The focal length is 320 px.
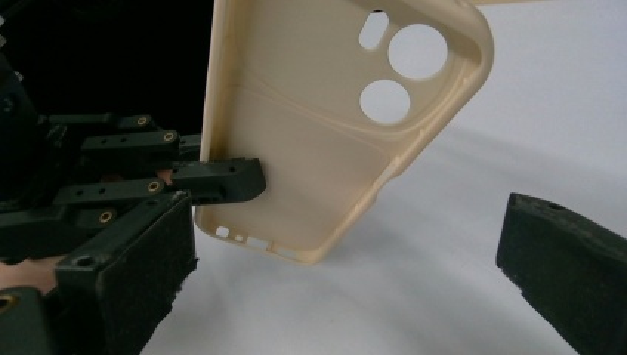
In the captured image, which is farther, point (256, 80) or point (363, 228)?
point (363, 228)

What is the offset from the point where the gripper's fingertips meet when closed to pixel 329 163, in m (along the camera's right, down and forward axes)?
(-0.002, -0.013, 0.029)

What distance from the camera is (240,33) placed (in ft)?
0.364

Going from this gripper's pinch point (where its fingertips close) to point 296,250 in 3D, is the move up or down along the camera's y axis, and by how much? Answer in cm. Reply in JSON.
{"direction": "down", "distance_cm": 3.9}

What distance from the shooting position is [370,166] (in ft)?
0.450

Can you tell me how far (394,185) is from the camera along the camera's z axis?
9.66 inches

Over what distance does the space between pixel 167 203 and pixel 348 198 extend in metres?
0.094

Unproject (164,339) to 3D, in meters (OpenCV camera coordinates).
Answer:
(-0.123, 0.135, 0.266)

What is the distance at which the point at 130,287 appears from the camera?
6.1 cm

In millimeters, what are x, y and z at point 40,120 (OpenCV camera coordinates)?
(-141, -29, 165)

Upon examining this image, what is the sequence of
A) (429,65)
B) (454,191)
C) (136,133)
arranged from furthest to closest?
(429,65) > (454,191) > (136,133)

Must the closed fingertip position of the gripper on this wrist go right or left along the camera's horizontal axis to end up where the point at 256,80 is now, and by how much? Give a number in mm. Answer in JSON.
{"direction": "left", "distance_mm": 30}

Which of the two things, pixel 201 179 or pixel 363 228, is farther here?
pixel 363 228

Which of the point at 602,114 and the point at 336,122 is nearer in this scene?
the point at 336,122

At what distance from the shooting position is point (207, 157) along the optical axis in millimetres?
149

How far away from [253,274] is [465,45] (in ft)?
0.741

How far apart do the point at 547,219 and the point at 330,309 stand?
0.524 ft

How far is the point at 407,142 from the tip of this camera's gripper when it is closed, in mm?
35

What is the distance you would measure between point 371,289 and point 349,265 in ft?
0.081

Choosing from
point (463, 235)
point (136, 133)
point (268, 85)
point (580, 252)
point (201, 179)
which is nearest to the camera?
point (580, 252)

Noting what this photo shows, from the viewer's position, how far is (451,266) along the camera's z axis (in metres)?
0.183

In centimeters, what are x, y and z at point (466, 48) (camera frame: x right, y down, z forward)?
(4.5, -3.8, 9.3)

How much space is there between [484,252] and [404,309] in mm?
55

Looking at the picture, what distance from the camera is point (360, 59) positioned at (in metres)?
0.107

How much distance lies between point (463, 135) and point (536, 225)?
0.608 ft

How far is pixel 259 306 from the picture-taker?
9.33 inches

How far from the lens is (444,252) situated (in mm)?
191
